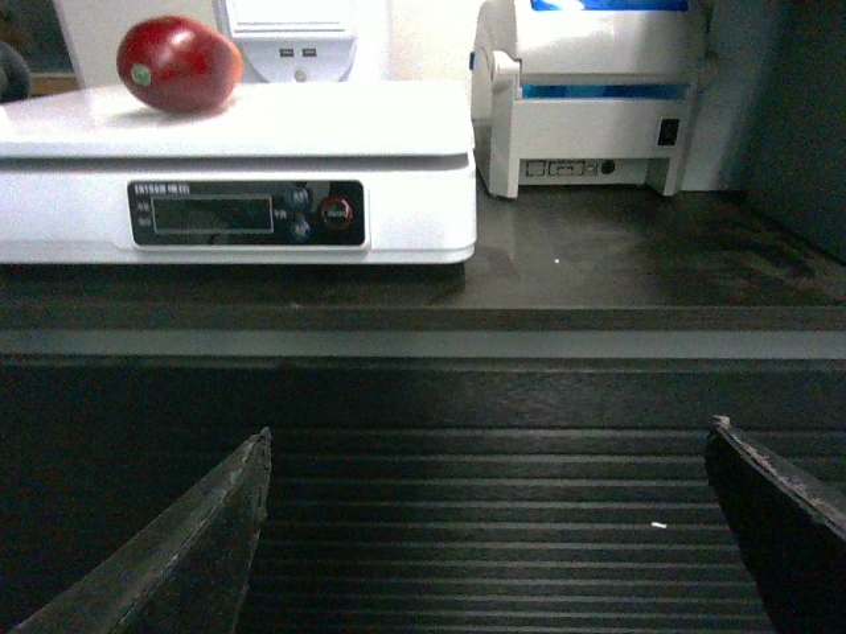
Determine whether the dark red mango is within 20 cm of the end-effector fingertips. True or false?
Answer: False
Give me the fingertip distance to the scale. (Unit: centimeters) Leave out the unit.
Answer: 22.0
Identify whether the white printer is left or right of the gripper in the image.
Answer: right
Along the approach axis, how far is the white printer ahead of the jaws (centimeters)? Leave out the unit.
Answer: 40.4
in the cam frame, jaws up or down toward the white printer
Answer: up
